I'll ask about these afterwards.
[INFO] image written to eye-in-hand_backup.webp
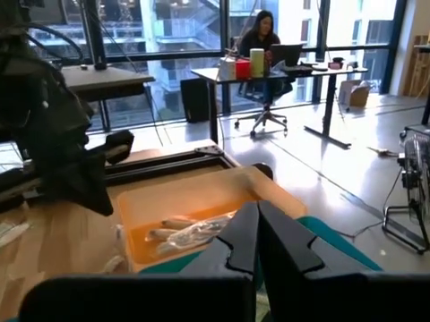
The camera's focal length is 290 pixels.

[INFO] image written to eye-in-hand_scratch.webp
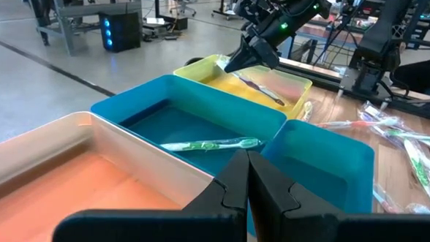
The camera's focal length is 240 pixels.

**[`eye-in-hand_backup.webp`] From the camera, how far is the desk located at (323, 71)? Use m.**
2.58m

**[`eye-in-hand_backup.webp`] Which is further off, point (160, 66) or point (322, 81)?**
point (322, 81)

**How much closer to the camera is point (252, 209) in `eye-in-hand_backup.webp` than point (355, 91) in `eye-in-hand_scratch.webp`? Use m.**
0.52m

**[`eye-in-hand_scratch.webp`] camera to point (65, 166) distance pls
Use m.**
0.34m

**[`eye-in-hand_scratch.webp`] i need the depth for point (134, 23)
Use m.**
3.40m

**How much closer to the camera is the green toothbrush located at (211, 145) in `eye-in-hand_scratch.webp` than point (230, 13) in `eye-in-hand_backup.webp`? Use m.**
3.10m

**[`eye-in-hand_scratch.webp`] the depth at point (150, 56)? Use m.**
3.29m

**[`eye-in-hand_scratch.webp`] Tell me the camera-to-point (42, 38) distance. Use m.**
3.42m

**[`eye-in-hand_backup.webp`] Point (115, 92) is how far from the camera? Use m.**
1.08m

